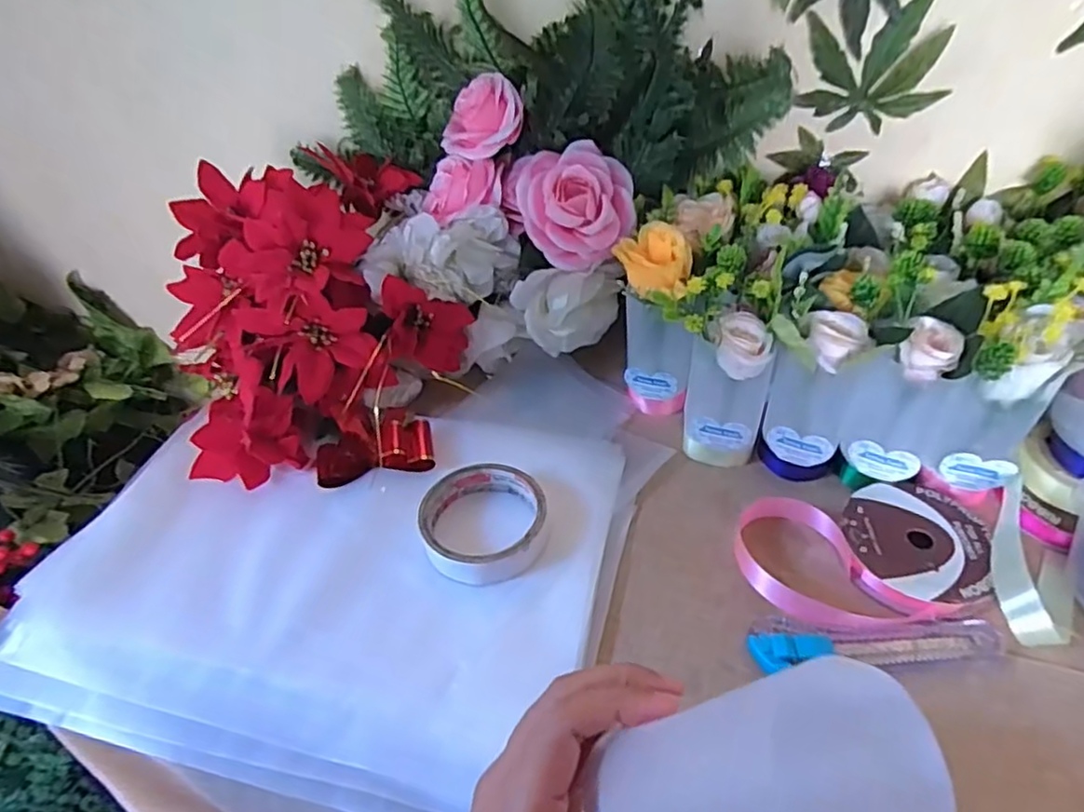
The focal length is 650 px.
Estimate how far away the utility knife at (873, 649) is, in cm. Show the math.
Edges: (746, 647), (998, 633)
Real size across the line of sight ≈ 15.0 cm
Size in pixels = √((998 - 746)² + (647 - 633)²) = 252 px
Depth = focal length × real size / size in pixels = 650 × 15.0 / 252 = 38.7 cm
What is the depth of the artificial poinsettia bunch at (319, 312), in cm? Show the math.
Edges: (324, 149), (324, 487)
Real size across the line of sight ≈ 27.6 cm
Size in pixels = 487 - 149 = 338 px
Depth = focal length × real size / size in pixels = 650 × 27.6 / 338 = 53.1 cm
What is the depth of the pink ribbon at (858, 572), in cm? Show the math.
Edges: (751, 503), (937, 620)
Real size across the line of sight ≈ 13.9 cm
Size in pixels = √((937 - 751)² + (620 - 503)²) = 220 px
Depth = focal length × real size / size in pixels = 650 × 13.9 / 220 = 41.1 cm
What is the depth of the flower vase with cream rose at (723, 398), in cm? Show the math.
Edges: (741, 311), (713, 466)
Real size across the line of sight ≈ 11.7 cm
Size in pixels = √((741 - 713)² + (466 - 311)²) = 158 px
Depth = focal length × real size / size in pixels = 650 × 11.7 / 158 = 48.1 cm
